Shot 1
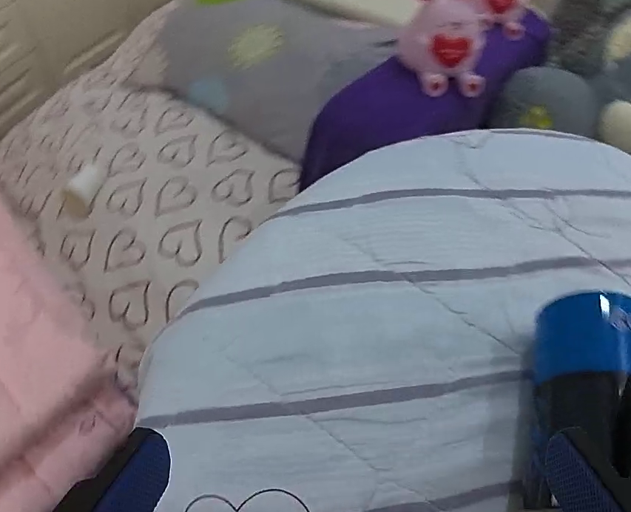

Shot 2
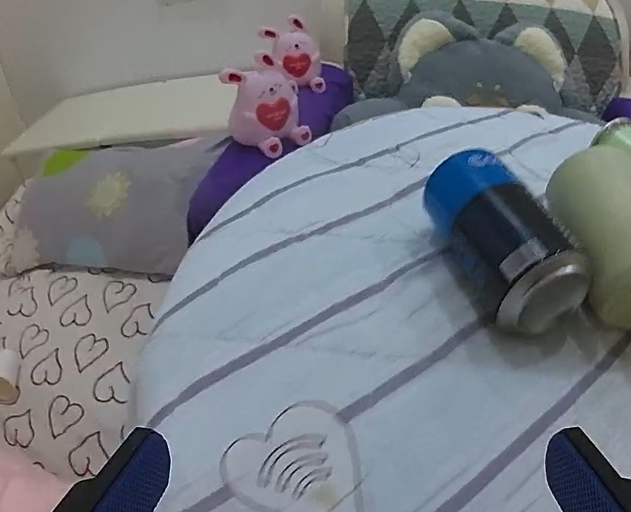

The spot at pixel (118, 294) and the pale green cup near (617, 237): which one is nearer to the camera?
The pale green cup near (617, 237).
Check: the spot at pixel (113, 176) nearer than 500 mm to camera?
No
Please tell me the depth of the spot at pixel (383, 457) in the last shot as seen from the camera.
Approximately 195 mm.
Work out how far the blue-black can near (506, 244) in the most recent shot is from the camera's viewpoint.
224 mm or so.
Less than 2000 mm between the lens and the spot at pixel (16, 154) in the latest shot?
Yes
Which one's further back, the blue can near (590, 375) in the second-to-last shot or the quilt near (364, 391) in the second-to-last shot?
I think the quilt.
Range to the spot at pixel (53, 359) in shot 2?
I'd say 804 mm.
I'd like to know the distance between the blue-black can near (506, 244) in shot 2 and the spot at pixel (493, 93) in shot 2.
Somewhere around 728 mm.
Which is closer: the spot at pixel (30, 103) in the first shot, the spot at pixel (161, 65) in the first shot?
the spot at pixel (161, 65) in the first shot
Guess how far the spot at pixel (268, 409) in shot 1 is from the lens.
That's 218 mm.
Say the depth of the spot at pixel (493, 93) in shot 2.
Depth: 825 mm.
